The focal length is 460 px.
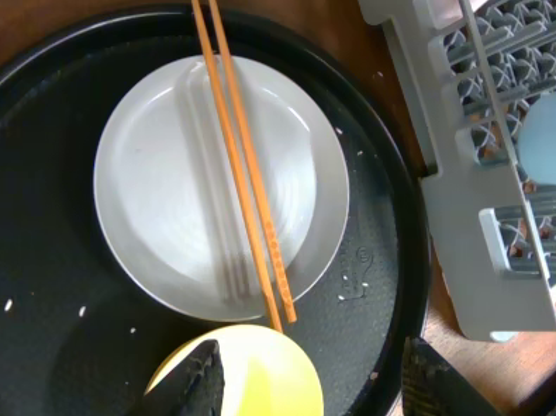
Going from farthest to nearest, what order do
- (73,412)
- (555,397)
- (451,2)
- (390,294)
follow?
1. (555,397)
2. (390,294)
3. (451,2)
4. (73,412)

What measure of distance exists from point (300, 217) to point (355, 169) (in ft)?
0.234

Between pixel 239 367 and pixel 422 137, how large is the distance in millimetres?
258

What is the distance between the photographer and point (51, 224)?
0.292m

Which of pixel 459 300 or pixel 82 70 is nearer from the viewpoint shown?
pixel 82 70

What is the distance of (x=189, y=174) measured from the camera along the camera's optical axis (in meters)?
0.330

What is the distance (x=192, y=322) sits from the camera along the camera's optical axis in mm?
324

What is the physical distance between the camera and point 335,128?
0.392 meters

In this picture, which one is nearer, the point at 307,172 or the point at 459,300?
the point at 307,172

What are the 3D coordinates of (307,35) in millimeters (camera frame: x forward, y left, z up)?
(393, -26, 150)

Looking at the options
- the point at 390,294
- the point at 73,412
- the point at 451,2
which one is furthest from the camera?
the point at 390,294

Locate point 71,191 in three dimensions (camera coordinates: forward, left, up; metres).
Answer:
(0.298, 0.129, 0.010)

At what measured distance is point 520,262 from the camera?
0.371m

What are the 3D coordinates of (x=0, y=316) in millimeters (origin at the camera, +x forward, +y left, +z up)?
(276, 159, -63)

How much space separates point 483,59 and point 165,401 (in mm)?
354

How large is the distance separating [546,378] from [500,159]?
0.289 metres

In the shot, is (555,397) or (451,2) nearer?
(451,2)

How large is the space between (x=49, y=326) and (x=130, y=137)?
0.127 meters

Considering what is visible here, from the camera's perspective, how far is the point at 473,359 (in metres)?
0.441

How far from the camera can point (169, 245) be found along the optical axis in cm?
32.0

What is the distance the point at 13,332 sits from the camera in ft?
0.913

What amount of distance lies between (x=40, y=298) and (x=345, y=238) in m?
0.225

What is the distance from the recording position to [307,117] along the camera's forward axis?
0.368 m
